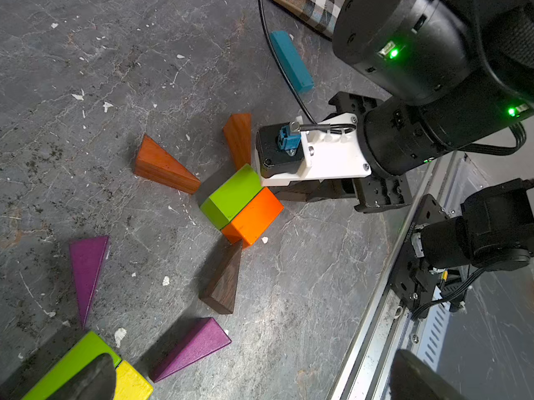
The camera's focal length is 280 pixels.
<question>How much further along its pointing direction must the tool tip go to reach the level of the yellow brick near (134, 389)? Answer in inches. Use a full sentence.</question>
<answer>The along-axis distance from the fingertips to the yellow brick near (134, 389) works out to 2.2 inches.</answer>
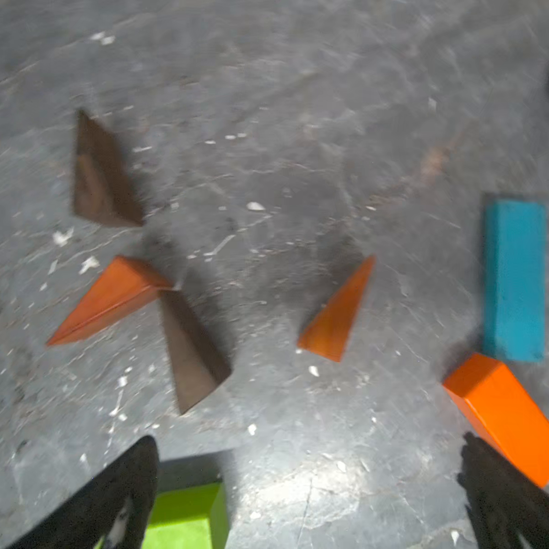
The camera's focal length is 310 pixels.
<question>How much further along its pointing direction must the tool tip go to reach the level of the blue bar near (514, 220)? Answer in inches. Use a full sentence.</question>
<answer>The along-axis distance from the fingertips to the blue bar near (514, 220) works out to 4.8 inches.</answer>
